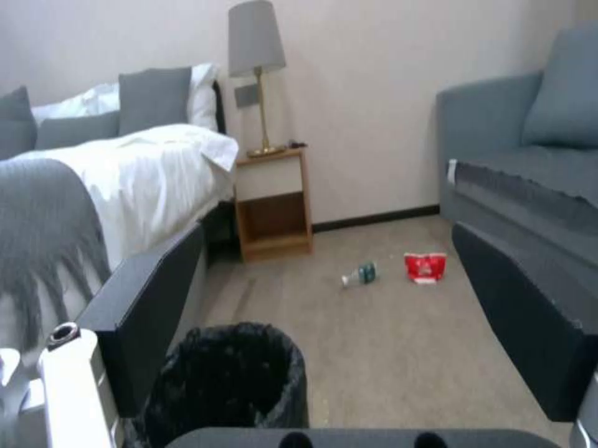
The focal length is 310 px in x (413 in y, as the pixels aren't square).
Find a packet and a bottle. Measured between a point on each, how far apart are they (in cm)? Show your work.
Packet: pixel (425, 267), depth ≈ 123.7 cm
Bottle: pixel (360, 274), depth ≈ 130.9 cm
Difference in the image plane ≈ 25.3 cm
Depth difference = 130.9 − 123.7 = 7.2 cm
Distance = √(difference in the image plane² + depth difference²) = √(25.3² + 7.2²) = 26.3 cm
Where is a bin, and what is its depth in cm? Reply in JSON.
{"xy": [231, 379], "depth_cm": 58.2}
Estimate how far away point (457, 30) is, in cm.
174.5
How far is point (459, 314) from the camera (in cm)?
102.0
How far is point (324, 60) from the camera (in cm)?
182.8
